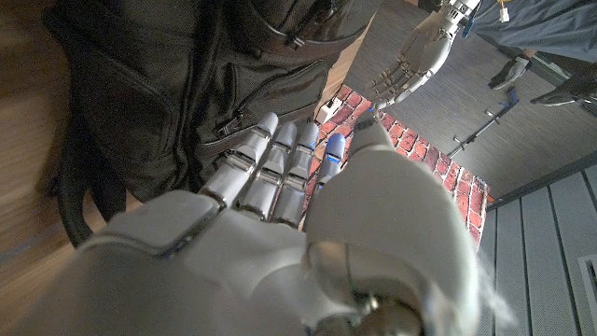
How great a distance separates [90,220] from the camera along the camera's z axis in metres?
0.33

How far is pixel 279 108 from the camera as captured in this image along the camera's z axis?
316mm

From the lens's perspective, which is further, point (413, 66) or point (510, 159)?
point (510, 159)

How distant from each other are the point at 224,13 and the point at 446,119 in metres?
2.08

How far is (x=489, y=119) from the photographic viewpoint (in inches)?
62.98

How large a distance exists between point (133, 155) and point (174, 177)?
0.158 feet

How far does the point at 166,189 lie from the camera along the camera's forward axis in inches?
9.52

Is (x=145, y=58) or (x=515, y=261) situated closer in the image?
(x=145, y=58)

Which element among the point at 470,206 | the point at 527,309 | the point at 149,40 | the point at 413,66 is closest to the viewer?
the point at 149,40

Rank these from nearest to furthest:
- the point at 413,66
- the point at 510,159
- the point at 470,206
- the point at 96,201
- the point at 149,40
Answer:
the point at 149,40, the point at 96,201, the point at 413,66, the point at 470,206, the point at 510,159

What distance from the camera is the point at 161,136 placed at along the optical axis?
0.707 feet

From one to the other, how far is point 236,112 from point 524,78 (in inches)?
79.56

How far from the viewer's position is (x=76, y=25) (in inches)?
5.93

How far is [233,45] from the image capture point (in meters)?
0.19

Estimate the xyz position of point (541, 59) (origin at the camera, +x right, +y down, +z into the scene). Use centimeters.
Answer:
(154.1, -69.2, 133.5)

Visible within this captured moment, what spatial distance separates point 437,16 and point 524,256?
70.16 inches

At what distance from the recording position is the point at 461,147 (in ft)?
5.86

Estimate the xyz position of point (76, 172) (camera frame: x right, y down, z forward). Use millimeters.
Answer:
(-285, -4, 262)

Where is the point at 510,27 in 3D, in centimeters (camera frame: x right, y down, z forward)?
(111.8, -73.4, 111.1)

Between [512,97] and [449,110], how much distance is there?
372mm

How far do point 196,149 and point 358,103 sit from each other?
1.05m

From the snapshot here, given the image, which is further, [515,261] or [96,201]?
[515,261]

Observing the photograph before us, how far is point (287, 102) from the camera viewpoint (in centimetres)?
32.3
